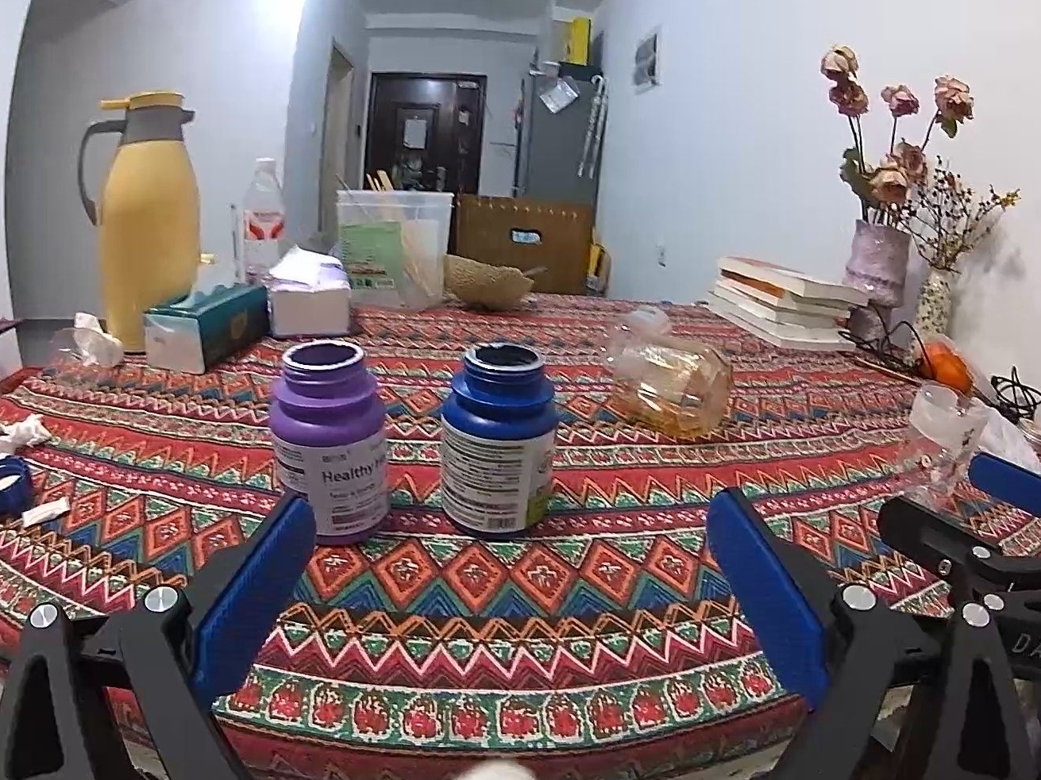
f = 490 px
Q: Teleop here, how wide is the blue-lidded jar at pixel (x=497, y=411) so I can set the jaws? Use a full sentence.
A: A grasp on the blue-lidded jar at pixel (x=497, y=411) requires a jaw opening of about 5.8 centimeters.
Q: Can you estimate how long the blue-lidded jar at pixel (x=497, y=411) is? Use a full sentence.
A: At its longest, the blue-lidded jar at pixel (x=497, y=411) measures roughly 10.6 centimeters.
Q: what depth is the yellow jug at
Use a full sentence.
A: The camera is separated from the yellow jug by 41.9 centimeters.
